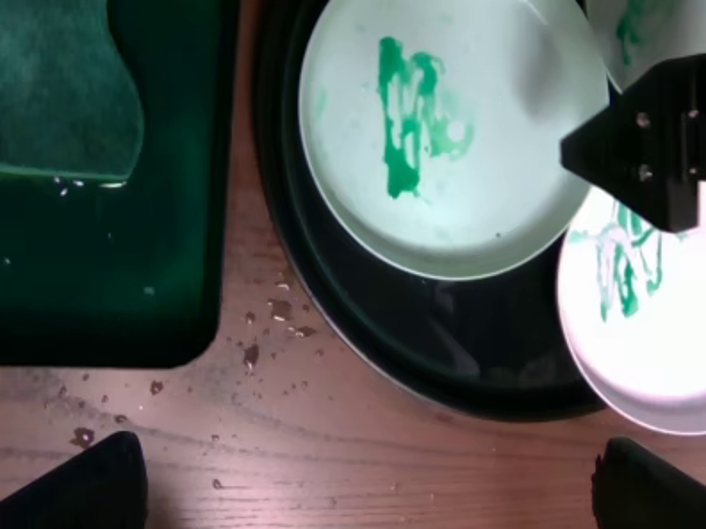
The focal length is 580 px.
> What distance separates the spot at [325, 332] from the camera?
0.33 m
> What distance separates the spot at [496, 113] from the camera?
0.33 m
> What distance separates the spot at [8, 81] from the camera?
0.26 m
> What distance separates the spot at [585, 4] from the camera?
0.33 m
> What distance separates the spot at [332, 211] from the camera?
0.30 m
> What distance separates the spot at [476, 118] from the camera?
0.33 m
